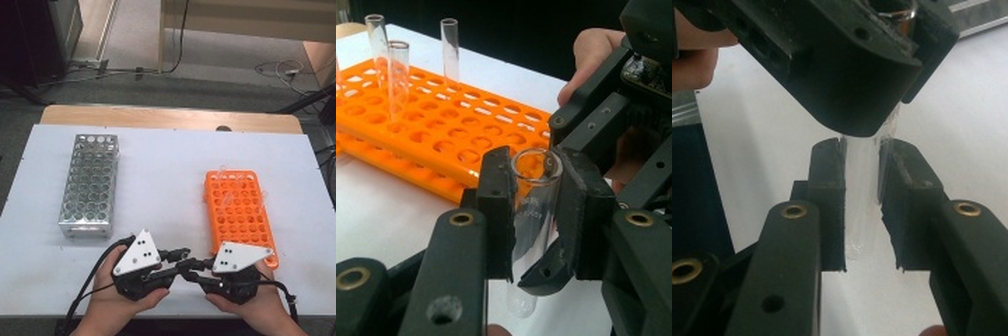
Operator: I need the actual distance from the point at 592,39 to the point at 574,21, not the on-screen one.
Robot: about 35.7 inches
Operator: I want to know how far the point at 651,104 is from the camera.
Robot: about 5.3 inches
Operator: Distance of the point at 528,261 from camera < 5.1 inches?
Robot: yep
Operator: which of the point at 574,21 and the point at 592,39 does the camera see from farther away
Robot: the point at 574,21
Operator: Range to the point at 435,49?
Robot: about 19.8 inches
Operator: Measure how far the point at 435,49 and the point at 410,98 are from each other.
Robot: about 9.7 inches
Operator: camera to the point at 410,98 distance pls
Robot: about 11.6 inches
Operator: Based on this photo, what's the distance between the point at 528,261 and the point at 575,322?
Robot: about 5.1 inches
